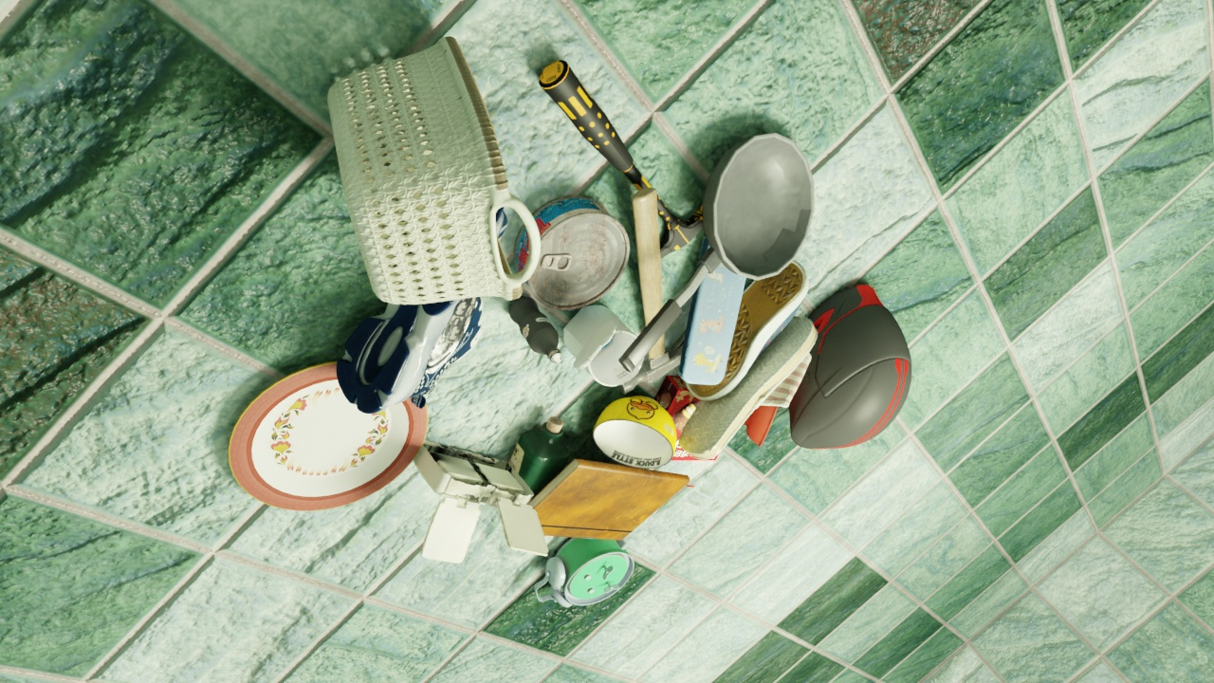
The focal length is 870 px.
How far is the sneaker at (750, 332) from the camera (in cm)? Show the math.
Edge pixels: (800, 265), (694, 396)
True size across the view: about 23.9 cm
Size in pixels = sqrt((800 - 694)^2 + (396 - 265)^2) = 169 px
Depth = focal length * true size / size in pixels = 870 * 23.9 / 169 = 123.0 cm
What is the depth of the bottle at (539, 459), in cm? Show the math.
Edge pixels: (512, 472), (563, 424)
True size across the view: about 9.6 cm
Size in pixels = sqrt((563 - 512)^2 + (472 - 424)^2) = 70 px
Depth = focal length * true size / size in pixels = 870 * 9.6 / 70 = 119.3 cm
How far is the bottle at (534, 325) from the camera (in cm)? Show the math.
Edge pixels: (517, 298), (558, 362)
True size across the view: about 8.8 cm
Size in pixels = sqrt((558 - 517)^2 + (362 - 298)^2) = 76 px
Depth = focal length * true size / size in pixels = 870 * 8.8 / 76 = 100.7 cm
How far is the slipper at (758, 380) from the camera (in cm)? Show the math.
Edge pixels: (810, 320), (687, 451)
True size across the view: about 25.7 cm
Size in pixels = sqrt((810 - 687)^2 + (451 - 320)^2) = 180 px
Depth = focal length * true size / size in pixels = 870 * 25.7 / 180 = 124.2 cm
